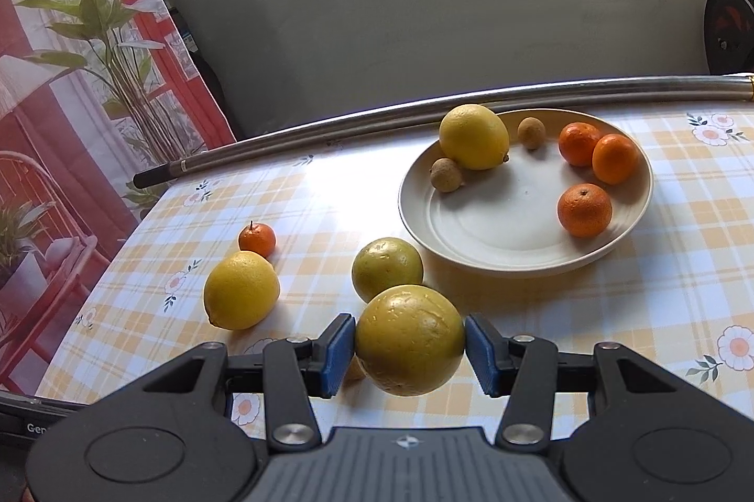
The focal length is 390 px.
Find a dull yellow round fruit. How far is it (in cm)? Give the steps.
Position in the image: (472, 134)
Endpoints: (439, 137), (508, 137)
Size in the image = 508 − 439 = 69 px
Real size ≈ 5.8 cm
Distance = focal length × real size / size in the image = 390 × 5.8 / 69 = 32.8 cm
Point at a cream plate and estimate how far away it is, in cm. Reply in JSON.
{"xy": [499, 223], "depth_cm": 28.4}
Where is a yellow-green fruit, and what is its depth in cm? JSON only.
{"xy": [408, 334], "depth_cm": 11.8}
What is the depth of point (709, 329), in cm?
17.0
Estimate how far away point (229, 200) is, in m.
0.450
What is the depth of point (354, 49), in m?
1.371
